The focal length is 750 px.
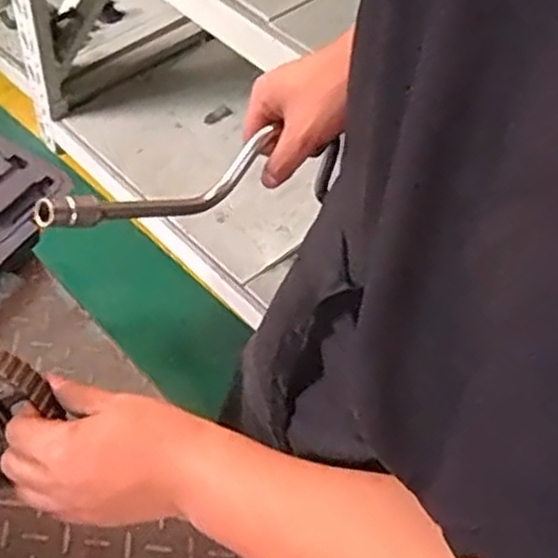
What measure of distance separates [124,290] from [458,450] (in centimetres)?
135.1

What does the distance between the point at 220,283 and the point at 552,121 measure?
4.502ft

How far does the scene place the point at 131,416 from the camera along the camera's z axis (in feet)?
1.592

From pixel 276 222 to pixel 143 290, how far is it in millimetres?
328

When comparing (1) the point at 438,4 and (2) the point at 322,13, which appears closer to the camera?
(1) the point at 438,4

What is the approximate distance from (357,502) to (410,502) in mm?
30

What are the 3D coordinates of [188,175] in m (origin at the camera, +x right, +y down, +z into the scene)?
(-0.221, -0.250, 1.779)

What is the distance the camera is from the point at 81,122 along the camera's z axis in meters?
1.783

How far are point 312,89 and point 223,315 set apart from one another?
1.111m

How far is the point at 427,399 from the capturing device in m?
0.319

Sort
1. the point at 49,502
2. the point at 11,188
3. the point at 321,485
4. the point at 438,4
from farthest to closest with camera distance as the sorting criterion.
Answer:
the point at 11,188 > the point at 49,502 > the point at 321,485 > the point at 438,4

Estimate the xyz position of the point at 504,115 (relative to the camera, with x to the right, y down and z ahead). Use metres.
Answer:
(0.075, -0.055, 0.257)

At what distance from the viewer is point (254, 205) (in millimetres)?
1672

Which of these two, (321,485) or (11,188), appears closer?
(321,485)

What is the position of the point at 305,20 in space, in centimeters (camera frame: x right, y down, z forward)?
(3.6, -37.5, 107.9)

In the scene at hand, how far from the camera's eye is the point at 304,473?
1.430ft

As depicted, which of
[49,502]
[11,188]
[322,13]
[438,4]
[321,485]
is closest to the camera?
[438,4]

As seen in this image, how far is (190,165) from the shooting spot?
1794mm

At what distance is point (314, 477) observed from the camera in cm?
43.0

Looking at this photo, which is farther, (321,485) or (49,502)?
(49,502)

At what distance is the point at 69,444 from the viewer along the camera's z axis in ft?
1.484

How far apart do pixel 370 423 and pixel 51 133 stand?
5.252 ft

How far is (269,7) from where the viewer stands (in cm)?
107.5
